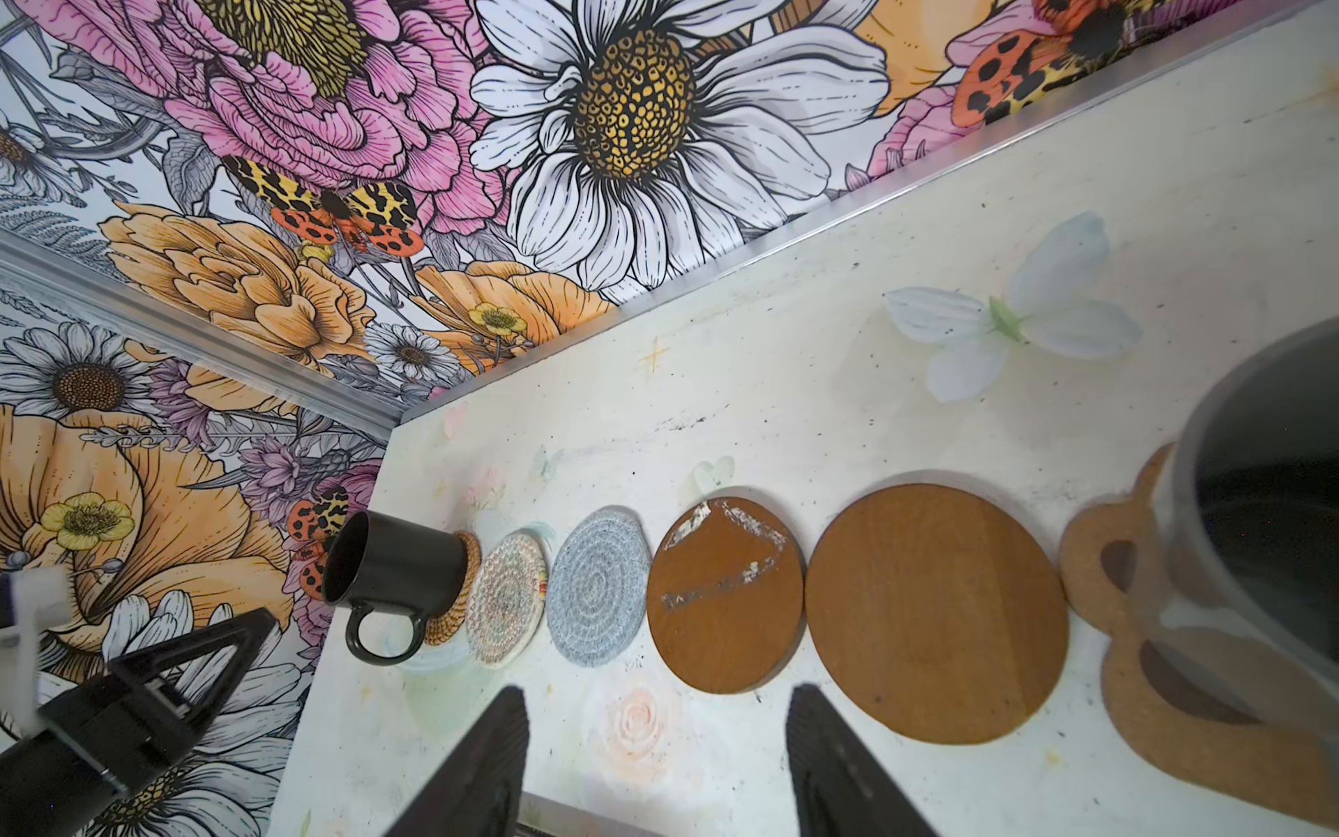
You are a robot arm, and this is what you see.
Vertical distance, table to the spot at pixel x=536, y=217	0.109 m
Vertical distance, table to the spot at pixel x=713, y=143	0.077 m
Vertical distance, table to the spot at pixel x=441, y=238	0.144 m
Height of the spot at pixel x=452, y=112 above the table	0.202 m
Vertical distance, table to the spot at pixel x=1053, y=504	0.000 m
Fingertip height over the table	0.186 m
